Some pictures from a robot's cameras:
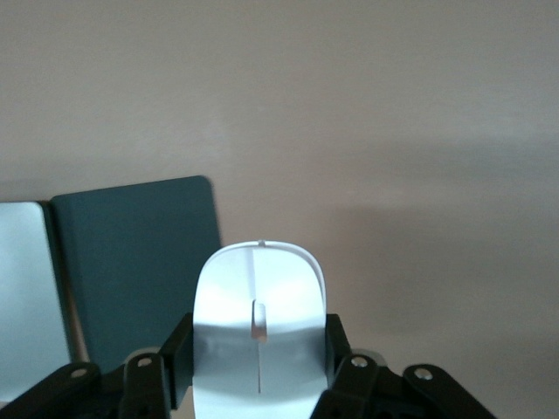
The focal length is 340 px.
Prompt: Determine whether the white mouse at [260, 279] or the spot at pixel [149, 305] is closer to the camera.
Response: The white mouse at [260, 279].

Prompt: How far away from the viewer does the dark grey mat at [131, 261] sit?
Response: About 320 millimeters.

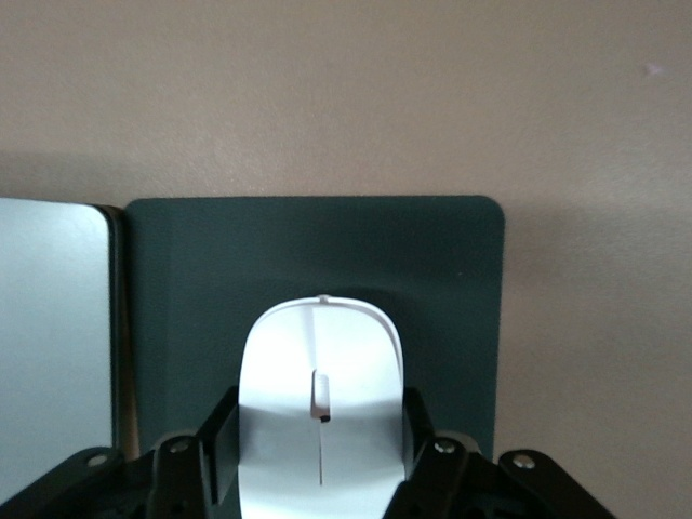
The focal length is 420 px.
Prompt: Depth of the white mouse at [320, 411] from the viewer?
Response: About 134 millimeters.

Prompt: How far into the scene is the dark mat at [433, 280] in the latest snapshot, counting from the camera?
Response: About 177 millimeters.

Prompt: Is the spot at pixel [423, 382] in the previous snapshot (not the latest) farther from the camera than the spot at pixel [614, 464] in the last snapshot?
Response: No.

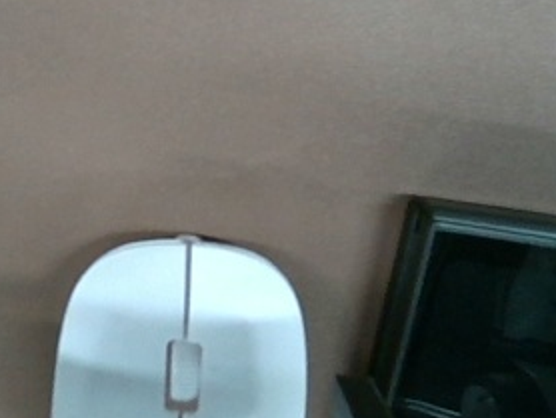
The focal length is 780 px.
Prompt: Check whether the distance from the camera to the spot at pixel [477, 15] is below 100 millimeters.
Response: No.

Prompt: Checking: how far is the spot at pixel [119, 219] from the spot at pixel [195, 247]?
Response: About 21 millimeters.

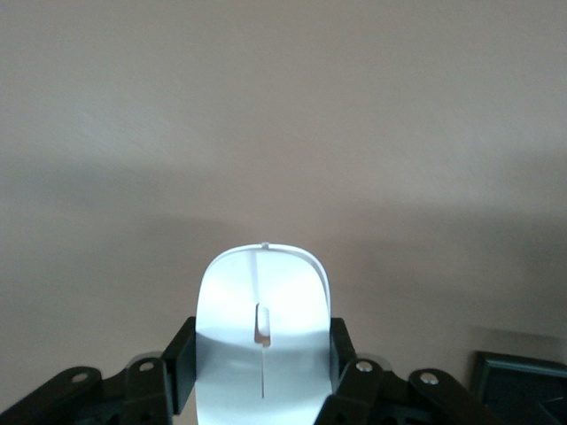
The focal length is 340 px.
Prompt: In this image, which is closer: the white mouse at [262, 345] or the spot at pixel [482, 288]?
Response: The white mouse at [262, 345].

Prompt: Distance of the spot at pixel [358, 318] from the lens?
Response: About 271 millimeters.

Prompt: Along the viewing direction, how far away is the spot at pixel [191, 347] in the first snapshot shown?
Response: About 142 millimeters.

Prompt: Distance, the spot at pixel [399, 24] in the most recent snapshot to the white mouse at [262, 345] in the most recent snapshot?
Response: About 237 millimeters.

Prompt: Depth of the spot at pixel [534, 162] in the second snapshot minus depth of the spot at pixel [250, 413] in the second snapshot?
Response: About 35 millimeters.

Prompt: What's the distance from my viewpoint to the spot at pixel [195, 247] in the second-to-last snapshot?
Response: About 174 millimeters.

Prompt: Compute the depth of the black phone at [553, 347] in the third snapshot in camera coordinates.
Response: About 190 millimeters.

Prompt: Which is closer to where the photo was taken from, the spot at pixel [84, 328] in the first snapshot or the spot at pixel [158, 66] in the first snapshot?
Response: The spot at pixel [158, 66] in the first snapshot.

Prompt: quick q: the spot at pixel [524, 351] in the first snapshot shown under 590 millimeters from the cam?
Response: Yes.

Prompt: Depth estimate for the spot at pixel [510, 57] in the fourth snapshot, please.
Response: About 243 millimeters.

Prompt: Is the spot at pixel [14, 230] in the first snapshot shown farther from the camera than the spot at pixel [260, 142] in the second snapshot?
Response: Yes.

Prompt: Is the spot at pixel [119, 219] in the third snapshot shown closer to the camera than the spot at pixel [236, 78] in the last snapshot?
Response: Yes.

